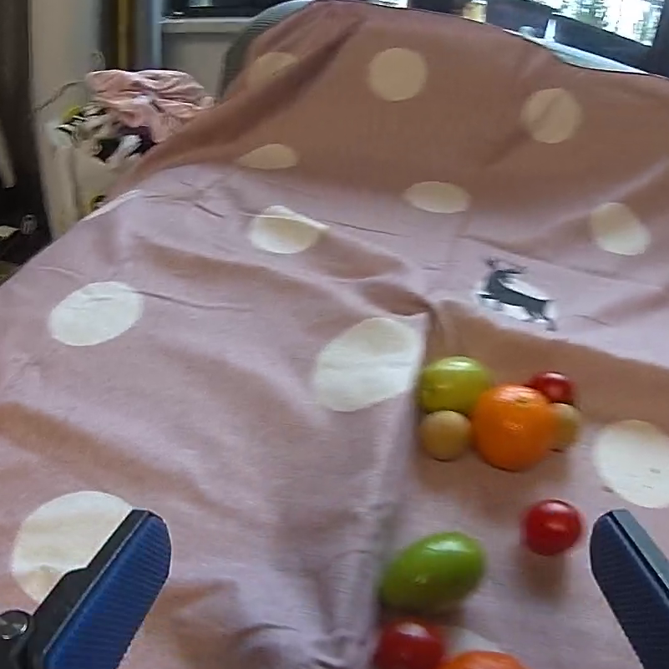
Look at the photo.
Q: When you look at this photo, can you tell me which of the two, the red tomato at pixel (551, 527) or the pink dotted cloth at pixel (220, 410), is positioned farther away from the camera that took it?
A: The pink dotted cloth.
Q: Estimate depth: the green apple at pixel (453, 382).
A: Approx. 27.7 cm.
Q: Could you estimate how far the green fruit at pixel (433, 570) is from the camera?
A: Approx. 19.2 cm.
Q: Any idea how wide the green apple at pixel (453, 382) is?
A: Approx. 4.2 cm.
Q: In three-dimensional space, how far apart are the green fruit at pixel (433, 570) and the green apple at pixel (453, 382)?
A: Approx. 11.4 cm.
